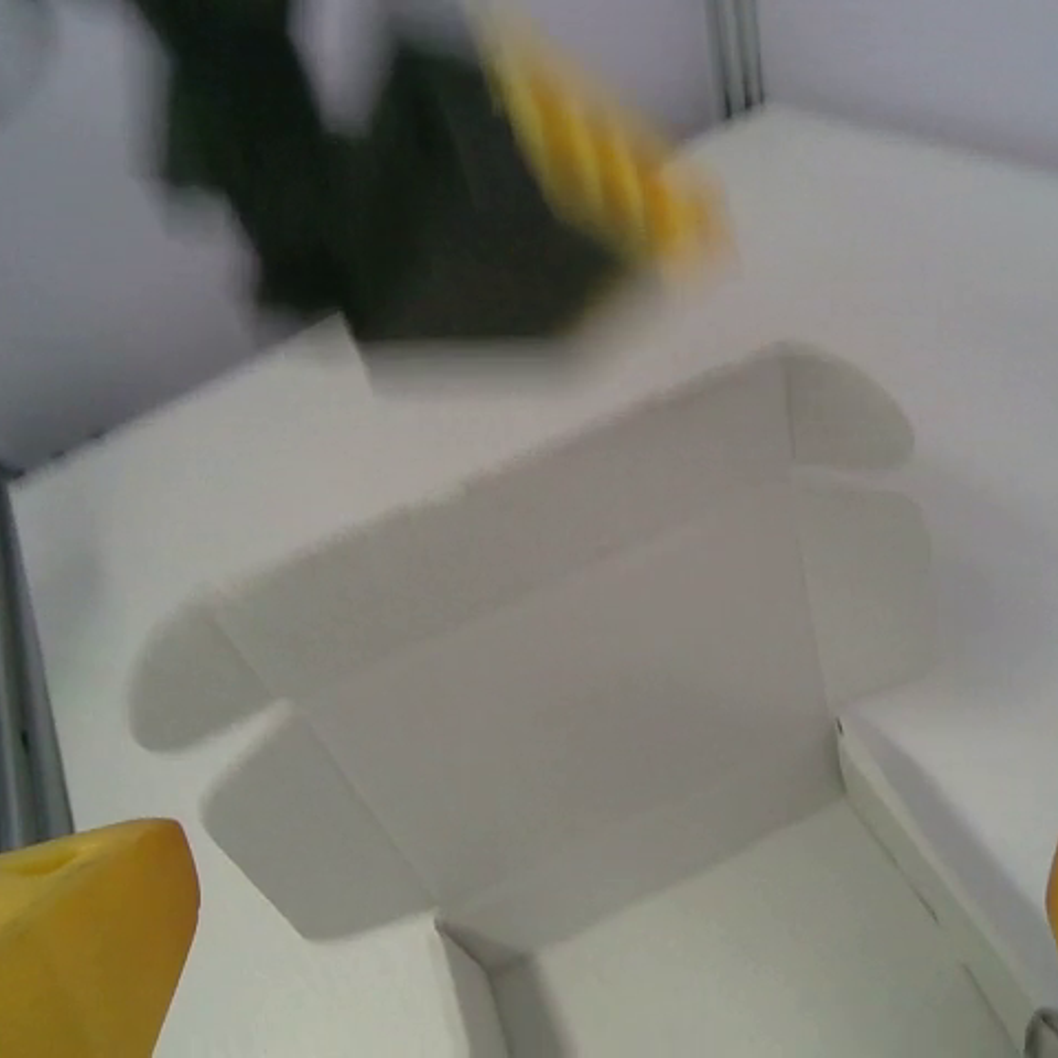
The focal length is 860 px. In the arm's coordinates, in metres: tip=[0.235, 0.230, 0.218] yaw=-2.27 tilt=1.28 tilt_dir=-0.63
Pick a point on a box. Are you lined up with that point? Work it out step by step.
Box: pixel (563, 682)
Spot straight below the gripper: below the picture
Offset right in the picture: about -0.041 m
Offset up in the picture: about 0.099 m
Picture right, in the arm's axes = (cos(yaw), sin(yaw)) = (cos(-2.27), sin(-2.27)) = (-0.644, -0.765)
Picture up, in the arm's axes = (-sin(yaw), cos(yaw)) = (0.765, -0.644)
Move = offset right * picture right + offset up * picture up = -0.041 * (-0.644, -0.765) + 0.099 * (0.765, -0.644) = (0.102, -0.032) m
New position = tip + move = (0.235, 0.230) + (0.102, -0.032) = (0.337, 0.198) m
Distance to move = sqrt(0.102^2 + (-0.032)^2) = 0.107 m
Lined up (within 0.02 m)? 0.107 >= 0.02, so no
